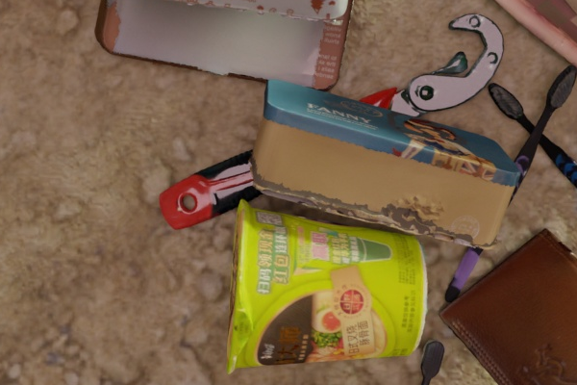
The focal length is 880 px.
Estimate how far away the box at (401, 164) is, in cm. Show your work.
Edge pixels: (258, 133), (509, 202)
Real size ≈ 17.1 cm
Size in the image = √((509 - 258)² + (202 - 133)²) = 260 px
Distance from the camera = focal length · real size / size in the image = 880 · 17.1 / 260 = 57.9 cm
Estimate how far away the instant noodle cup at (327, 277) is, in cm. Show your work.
Edge pixels: (232, 287), (426, 287)
Real size ≈ 12.8 cm
Size in the image = 426 - 232 = 194 px
Distance from the camera = focal length · real size / size in the image = 880 · 12.8 / 194 = 58.1 cm
